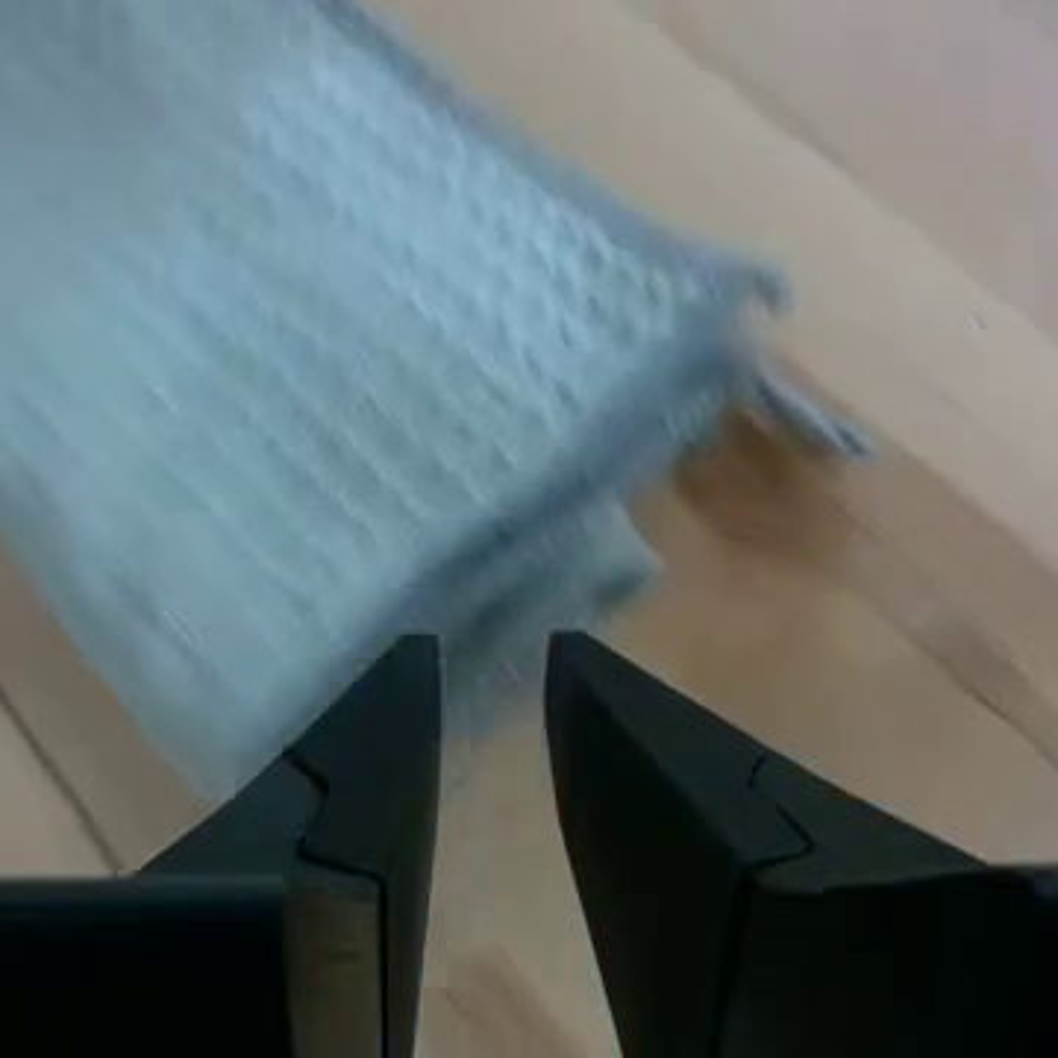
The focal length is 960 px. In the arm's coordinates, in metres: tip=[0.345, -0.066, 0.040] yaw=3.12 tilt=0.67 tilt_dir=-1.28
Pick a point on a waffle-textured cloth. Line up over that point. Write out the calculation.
Waffle-textured cloth: pixel (301, 357)
Where the gripper would land: (553, 720)
Error right in the picture: about -0.033 m
Error up in the picture: about 0.052 m
Picture right, in the arm's axes = (cos(yaw), sin(yaw)) = (cos(3.12), sin(3.12)) = (-1.000, 0.022)
Picture up, in the arm's axes = (-sin(yaw), cos(yaw)) = (-0.022, -1.000)
Move = error right * picture right + error up * picture up = -0.033 * (-1.000, 0.022) + 0.052 * (-0.022, -1.000) = (0.032, -0.053) m
Goal = tip + move = (0.345, -0.066) + (0.032, -0.053) = (0.377, -0.119) m
Length of the move = sqrt(0.032^2 + (-0.053)^2) = 0.062 m
Lined up before moving (within 0.02 m)? 0.062 >= 0.02, so no
